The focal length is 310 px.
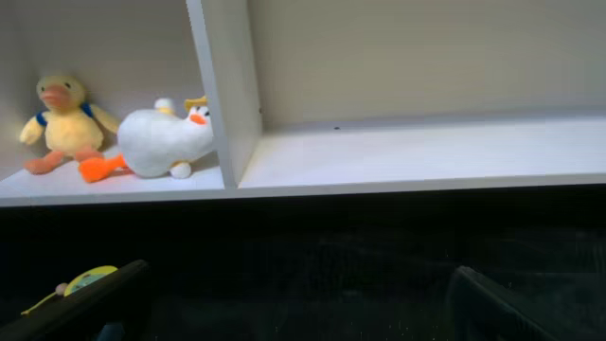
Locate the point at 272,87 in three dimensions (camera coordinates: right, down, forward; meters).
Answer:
(-0.042, -0.124, 0.449)

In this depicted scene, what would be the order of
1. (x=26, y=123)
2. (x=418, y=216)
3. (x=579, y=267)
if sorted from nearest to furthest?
(x=579, y=267), (x=418, y=216), (x=26, y=123)

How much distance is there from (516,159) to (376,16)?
0.243 metres

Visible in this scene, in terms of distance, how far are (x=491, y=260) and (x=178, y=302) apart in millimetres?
321

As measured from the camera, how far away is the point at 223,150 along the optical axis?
305 mm

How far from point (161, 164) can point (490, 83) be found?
44.5 centimetres

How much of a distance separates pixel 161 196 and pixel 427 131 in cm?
33.7

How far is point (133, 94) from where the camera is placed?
45.0 centimetres

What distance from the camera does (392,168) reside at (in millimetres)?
329

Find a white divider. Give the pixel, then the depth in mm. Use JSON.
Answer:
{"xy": [222, 95], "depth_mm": 297}

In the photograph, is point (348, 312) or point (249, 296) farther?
point (249, 296)

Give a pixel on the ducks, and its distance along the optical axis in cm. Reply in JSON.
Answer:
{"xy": [162, 142], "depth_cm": 32.6}

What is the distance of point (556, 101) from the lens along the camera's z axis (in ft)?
1.451

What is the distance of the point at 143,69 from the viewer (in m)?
0.434

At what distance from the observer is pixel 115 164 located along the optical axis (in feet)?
1.178

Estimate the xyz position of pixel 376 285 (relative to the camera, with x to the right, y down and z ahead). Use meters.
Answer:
(0.073, 0.110, 0.303)

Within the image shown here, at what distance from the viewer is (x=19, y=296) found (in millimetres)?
331

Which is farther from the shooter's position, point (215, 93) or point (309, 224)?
point (309, 224)

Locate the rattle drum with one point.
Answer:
(81, 282)

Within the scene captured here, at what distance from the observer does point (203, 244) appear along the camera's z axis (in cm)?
38.2
